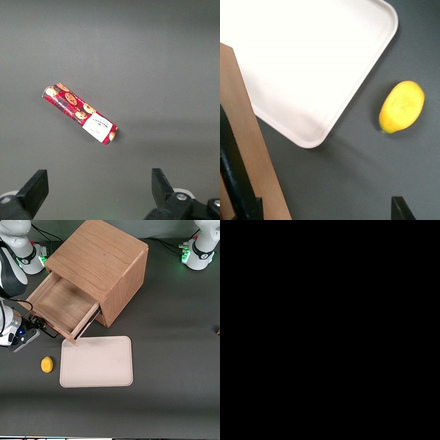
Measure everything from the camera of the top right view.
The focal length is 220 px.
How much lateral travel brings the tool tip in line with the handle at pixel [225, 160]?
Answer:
1.8 in to the left.
